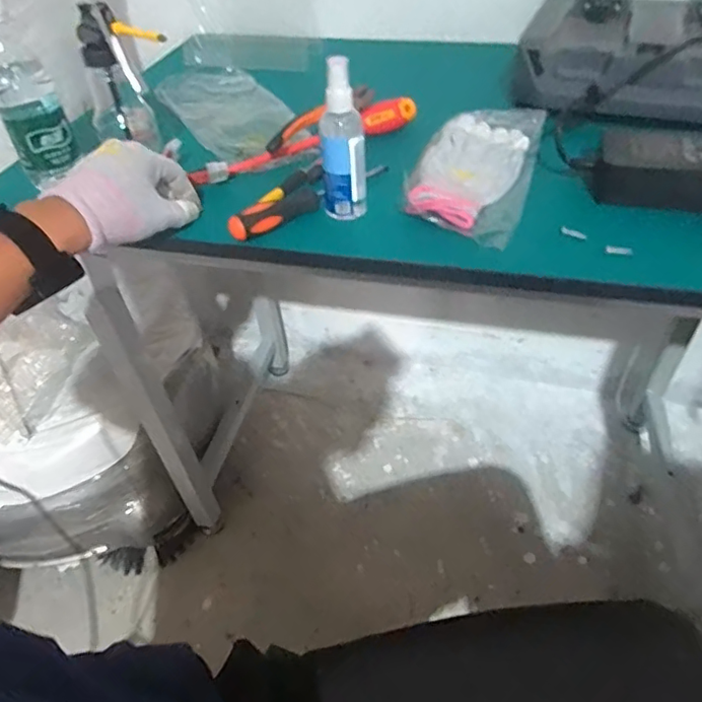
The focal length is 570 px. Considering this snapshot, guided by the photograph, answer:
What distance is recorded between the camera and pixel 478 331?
129.9cm

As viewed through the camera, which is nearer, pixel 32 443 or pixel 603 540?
pixel 32 443

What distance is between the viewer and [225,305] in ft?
4.735

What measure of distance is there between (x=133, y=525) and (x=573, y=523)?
2.681 feet

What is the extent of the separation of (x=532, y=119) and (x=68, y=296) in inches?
26.13

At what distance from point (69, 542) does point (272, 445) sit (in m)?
0.424

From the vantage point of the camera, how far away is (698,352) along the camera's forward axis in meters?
1.126

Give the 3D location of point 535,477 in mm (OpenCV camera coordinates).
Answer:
(375, 258, 1163)

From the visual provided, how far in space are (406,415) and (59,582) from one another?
0.756 metres

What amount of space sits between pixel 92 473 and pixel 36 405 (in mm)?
167

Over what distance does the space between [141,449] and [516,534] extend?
27.63 inches

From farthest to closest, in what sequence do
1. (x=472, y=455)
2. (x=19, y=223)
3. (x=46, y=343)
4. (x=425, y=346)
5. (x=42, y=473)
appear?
(x=425, y=346) → (x=472, y=455) → (x=42, y=473) → (x=46, y=343) → (x=19, y=223)

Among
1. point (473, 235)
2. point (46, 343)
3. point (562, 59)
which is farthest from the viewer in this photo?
point (46, 343)

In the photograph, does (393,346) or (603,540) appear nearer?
(603,540)

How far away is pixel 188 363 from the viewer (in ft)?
3.518

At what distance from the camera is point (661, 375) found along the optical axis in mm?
1110

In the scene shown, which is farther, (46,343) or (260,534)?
(260,534)

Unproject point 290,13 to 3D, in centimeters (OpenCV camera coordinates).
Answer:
(-10.1, -56.6, 95.7)

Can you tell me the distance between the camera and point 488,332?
4.248 feet

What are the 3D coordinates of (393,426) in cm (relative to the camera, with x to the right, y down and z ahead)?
(9.3, 16.7, 126.1)

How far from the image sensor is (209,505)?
3.565ft

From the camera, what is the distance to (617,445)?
120.2cm

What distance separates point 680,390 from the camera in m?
1.218
